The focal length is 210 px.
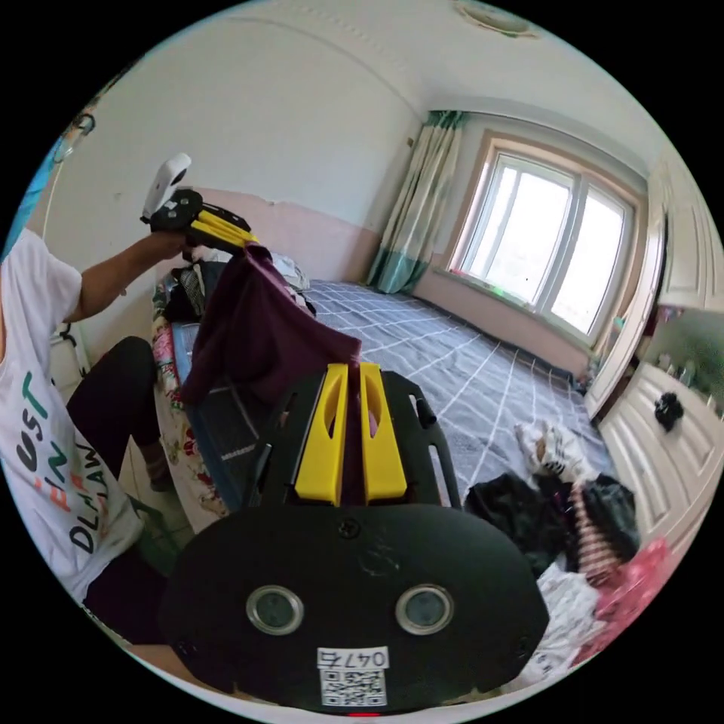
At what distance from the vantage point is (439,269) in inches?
72.77

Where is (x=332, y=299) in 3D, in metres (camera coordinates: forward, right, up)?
(1.333, -0.182, 0.442)

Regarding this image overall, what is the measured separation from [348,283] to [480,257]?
141.4 centimetres

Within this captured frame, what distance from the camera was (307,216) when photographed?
1.370 m

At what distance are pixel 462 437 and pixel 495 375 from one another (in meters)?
0.687

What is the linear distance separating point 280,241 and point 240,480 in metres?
1.575

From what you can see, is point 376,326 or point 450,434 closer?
point 450,434

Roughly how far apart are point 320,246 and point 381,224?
2.472 ft

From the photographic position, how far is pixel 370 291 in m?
1.851

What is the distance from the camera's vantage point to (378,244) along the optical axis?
2.003 meters

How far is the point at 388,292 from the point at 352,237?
24.88 inches

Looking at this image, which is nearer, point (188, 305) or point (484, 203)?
point (188, 305)

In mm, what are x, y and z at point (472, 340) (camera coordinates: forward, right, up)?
(1494, 856, 204)

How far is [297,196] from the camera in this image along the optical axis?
1.216 metres

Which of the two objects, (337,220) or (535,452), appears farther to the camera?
(337,220)

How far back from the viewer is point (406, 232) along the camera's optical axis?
5.647 feet

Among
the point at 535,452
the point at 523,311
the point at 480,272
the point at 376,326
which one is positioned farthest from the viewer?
the point at 480,272

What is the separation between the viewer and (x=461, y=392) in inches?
31.80

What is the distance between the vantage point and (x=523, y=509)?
1.192ft

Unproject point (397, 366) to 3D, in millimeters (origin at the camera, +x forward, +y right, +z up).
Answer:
(840, 148, 4)

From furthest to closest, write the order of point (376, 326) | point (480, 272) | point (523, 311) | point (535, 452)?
point (480, 272)
point (523, 311)
point (376, 326)
point (535, 452)

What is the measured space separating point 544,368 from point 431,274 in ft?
4.498

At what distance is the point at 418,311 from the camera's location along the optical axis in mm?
1722
